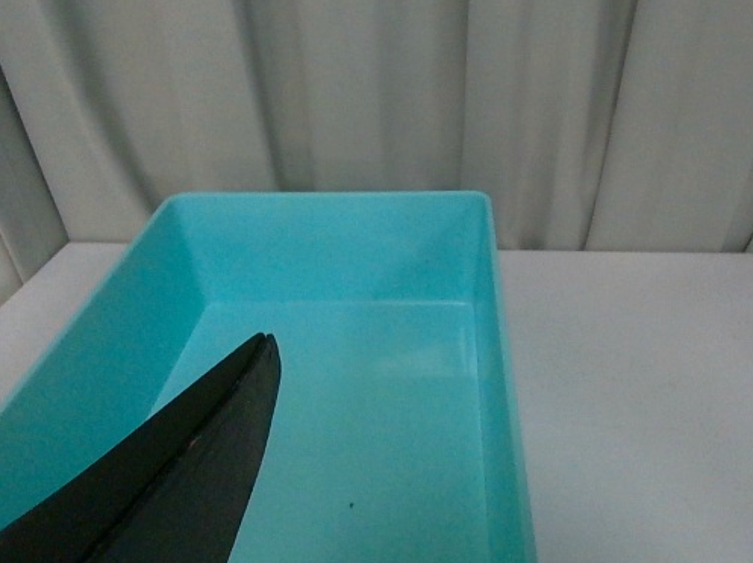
How far up or down in the gripper frame must the TCP shift to be aligned with the long turquoise plastic box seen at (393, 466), in millimetres?
=> A correction of 248 millimetres down.
Moving forward 90 millimetres along where it's aimed, does the hand stay short of the long turquoise plastic box?
=> yes
Operator question: is the long turquoise plastic box to the gripper's left in this view?
=> yes
